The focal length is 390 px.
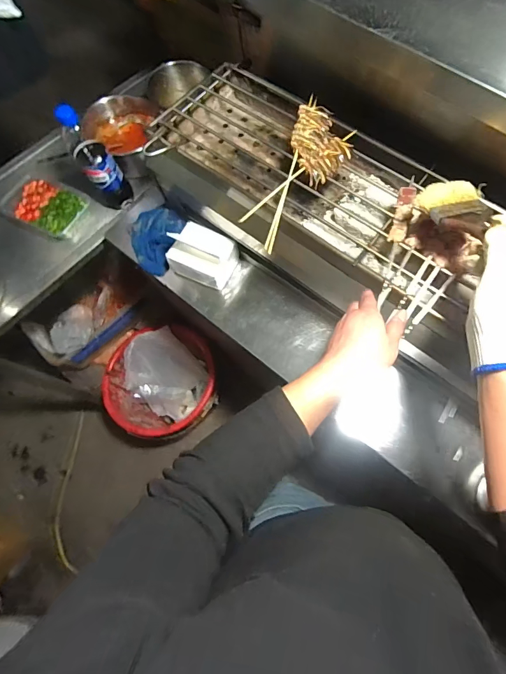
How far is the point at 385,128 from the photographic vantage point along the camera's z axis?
0.675 m

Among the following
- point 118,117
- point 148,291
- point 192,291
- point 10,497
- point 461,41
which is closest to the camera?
point 461,41

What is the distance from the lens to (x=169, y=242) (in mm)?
780

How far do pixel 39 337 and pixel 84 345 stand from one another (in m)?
0.146

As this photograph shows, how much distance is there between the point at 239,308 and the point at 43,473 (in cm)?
114.7

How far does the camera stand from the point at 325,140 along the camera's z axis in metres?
0.583

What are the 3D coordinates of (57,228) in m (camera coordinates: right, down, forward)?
(-0.403, -0.235, 0.873)

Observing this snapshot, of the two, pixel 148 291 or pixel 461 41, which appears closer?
pixel 461 41

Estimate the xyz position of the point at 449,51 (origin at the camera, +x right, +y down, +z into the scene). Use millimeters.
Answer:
(222, -324, 385)

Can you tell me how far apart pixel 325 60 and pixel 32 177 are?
26.61 inches

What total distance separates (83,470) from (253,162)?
134.5 centimetres

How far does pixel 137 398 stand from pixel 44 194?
2.282ft

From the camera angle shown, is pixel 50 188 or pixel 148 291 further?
pixel 148 291

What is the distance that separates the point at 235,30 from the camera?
0.692m

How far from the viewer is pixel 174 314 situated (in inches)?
52.32

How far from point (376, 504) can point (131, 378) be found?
84.6 cm

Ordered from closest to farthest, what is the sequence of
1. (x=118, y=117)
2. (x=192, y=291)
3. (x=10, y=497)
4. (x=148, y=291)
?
(x=192, y=291)
(x=118, y=117)
(x=148, y=291)
(x=10, y=497)

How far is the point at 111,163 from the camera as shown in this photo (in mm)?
793

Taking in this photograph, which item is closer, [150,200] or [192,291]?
[192,291]

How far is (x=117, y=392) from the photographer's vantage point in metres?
1.322

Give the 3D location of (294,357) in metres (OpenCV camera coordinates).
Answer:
(0.079, 0.033, 0.721)

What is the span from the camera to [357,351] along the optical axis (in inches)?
16.89

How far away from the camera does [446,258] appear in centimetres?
49.4
